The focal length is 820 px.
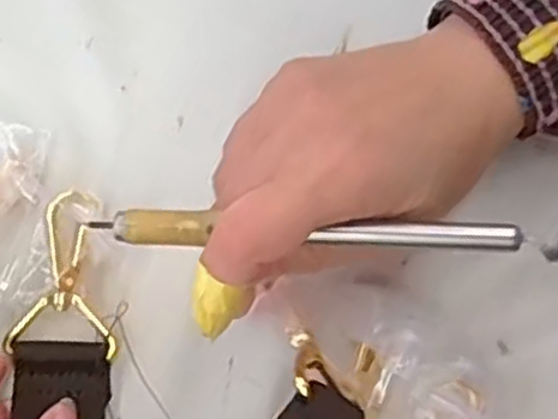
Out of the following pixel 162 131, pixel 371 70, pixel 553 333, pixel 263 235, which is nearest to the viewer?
pixel 263 235

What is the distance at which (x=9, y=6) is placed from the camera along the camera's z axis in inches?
14.05

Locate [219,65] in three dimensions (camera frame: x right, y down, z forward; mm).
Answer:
(-25, -61, 347)

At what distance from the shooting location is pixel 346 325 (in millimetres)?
303

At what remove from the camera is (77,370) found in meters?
0.304

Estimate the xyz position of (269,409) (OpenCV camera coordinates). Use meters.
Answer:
(-0.004, 0.075, 0.305)

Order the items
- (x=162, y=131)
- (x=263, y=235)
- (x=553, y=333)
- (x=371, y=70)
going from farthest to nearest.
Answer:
(x=162, y=131)
(x=553, y=333)
(x=371, y=70)
(x=263, y=235)

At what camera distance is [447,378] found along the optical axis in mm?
287

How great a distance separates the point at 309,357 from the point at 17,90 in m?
0.170

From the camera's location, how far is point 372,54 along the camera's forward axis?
282mm

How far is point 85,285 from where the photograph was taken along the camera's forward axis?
30.7 cm

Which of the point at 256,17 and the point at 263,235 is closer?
the point at 263,235

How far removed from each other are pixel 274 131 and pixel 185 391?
0.108 meters

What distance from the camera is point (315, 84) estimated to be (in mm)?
264

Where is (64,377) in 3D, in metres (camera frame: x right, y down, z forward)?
(-0.080, 0.062, 0.303)

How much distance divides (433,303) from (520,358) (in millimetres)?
37

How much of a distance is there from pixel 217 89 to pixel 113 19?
55mm

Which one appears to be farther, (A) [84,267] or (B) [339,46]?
(B) [339,46]

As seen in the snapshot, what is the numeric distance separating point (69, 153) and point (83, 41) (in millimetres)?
49

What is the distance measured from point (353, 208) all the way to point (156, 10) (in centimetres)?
15.4

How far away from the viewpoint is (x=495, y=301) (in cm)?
30.7

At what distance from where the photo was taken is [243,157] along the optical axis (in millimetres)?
270

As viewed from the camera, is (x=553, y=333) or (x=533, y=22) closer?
(x=533, y=22)
